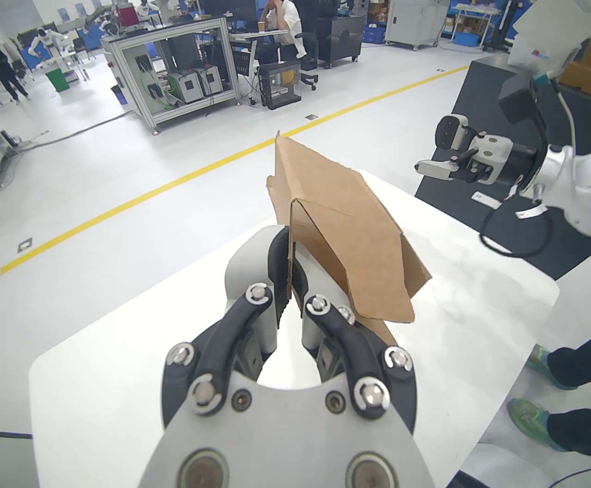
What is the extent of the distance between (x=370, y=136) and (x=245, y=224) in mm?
1585

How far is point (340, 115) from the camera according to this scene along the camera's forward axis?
2492 mm

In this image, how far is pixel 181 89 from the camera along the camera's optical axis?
2361 millimetres

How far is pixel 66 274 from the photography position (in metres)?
1.401

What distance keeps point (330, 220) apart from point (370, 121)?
2.751 meters

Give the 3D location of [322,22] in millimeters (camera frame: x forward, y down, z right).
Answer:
(3157, -3416, 520)

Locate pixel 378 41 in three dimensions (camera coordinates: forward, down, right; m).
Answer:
(4.865, -4.809, 2.125)

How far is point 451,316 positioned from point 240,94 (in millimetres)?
3271

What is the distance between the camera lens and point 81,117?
3.178 m

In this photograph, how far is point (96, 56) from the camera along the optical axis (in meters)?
6.213

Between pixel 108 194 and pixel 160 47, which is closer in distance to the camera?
pixel 108 194

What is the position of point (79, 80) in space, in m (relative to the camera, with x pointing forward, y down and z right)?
(4.881, -4.099, -5.155)

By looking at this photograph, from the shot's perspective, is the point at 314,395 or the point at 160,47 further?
the point at 160,47

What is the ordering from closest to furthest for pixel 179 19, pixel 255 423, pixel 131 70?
pixel 255 423
pixel 131 70
pixel 179 19

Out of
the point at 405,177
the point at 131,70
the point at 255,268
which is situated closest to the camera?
the point at 255,268

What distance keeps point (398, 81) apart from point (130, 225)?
3923 millimetres

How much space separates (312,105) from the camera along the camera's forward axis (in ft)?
8.835

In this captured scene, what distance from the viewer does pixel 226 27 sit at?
2265mm

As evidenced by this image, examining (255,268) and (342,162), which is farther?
(342,162)

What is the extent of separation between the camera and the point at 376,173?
1806mm

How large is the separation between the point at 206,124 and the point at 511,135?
2.757m

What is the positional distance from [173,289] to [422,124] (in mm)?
2813

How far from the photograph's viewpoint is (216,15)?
233.7 cm
